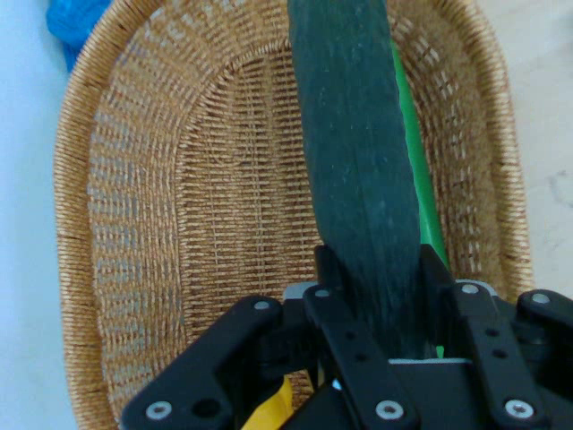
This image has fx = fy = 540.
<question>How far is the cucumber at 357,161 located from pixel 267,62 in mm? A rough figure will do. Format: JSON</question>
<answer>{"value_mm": 190}</answer>
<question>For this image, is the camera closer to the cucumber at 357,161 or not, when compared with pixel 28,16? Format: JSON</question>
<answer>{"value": true}</answer>
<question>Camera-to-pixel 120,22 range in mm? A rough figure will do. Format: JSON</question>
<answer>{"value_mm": 314}</answer>
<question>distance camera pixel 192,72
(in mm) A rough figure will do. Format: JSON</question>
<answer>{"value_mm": 350}</answer>
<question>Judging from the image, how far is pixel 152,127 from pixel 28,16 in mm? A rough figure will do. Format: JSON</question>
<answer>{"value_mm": 161}</answer>
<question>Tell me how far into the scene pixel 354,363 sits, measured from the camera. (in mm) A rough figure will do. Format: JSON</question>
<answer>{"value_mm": 109}</answer>
